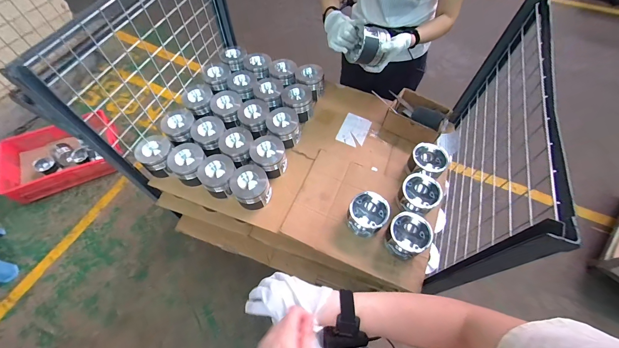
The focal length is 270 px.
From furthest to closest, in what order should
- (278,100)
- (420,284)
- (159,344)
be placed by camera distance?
(159,344)
(278,100)
(420,284)

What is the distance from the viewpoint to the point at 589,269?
1239 millimetres

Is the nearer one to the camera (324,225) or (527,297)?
(324,225)

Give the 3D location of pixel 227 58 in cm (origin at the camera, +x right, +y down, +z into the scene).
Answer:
(-33.4, -47.1, 111.7)

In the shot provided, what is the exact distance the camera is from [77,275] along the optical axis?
1.46 meters

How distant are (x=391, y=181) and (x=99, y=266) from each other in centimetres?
159.6

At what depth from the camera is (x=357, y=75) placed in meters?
1.23

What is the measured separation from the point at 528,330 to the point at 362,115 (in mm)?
890

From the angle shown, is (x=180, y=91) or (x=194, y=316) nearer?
(x=180, y=91)

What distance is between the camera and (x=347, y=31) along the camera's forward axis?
821 mm

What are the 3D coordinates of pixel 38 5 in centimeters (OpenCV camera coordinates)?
(-184.5, -114.6, 186.7)

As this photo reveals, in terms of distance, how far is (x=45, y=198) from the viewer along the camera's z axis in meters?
1.65

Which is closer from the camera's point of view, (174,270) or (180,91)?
(180,91)

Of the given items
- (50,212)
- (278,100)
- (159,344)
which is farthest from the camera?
(50,212)

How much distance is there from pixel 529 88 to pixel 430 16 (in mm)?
510

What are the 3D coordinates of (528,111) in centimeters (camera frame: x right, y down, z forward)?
(44.1, -12.6, 55.4)

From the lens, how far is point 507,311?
1379 mm

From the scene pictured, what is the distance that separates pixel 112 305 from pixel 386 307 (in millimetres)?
1540

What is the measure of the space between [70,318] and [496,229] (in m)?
1.84

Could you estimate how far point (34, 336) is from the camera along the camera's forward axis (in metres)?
1.30

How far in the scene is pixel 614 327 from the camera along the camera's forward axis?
1.17 metres

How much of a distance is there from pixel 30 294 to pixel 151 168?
3.985ft

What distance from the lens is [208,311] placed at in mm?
1374
